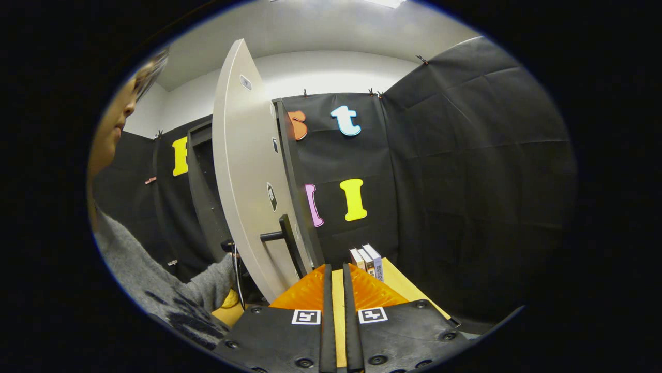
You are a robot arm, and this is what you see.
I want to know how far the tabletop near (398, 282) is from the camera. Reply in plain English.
The tabletop near (398, 282) sits about 63.6 centimeters away.
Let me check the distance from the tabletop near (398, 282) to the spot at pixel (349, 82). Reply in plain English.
Roughly 158.2 centimeters in a straight line.
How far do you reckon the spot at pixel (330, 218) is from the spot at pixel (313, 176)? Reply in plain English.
Close to 32.3 centimeters.
